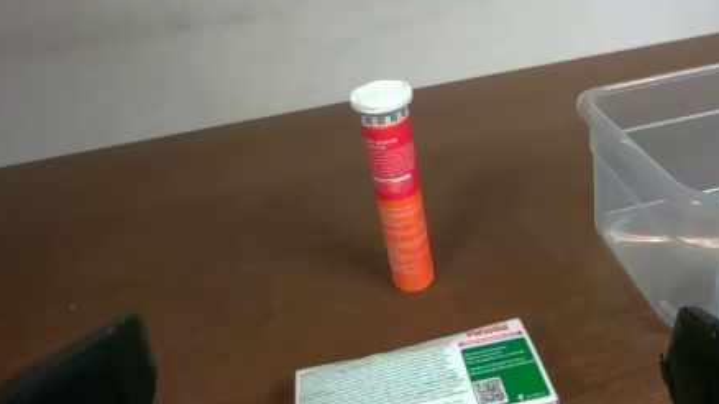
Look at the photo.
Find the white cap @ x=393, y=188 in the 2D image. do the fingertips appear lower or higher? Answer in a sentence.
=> In the 2D image, the fingertips appear lower than the white cap @ x=393, y=188.
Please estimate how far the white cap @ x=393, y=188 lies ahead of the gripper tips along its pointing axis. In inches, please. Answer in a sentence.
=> For the fingertips to be even with the white cap @ x=393, y=188, the arm must advance 7.7 inches.
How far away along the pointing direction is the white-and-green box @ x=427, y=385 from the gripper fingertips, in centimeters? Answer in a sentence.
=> The white-and-green box @ x=427, y=385 lies ahead of the gripper tips, along the gripper axis, by 10.7 centimeters.
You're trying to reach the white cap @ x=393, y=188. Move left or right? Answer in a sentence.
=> In this image, the white cap @ x=393, y=188 sits on the gripper's left.
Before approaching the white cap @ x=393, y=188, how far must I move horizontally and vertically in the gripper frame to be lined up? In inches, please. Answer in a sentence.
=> In the gripper's own frame, pointing the fingers straight at the white cap @ x=393, y=188 calls for a shift of 0.5 inches to the left and 3.2 inches down.
